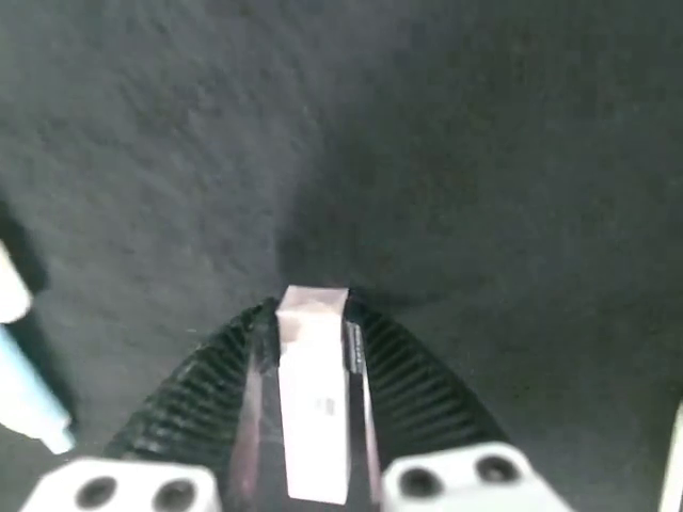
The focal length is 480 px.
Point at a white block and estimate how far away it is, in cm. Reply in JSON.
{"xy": [312, 405], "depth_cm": 12.7}
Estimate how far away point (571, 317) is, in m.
0.122
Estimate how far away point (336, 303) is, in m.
0.118
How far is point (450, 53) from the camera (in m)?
0.094
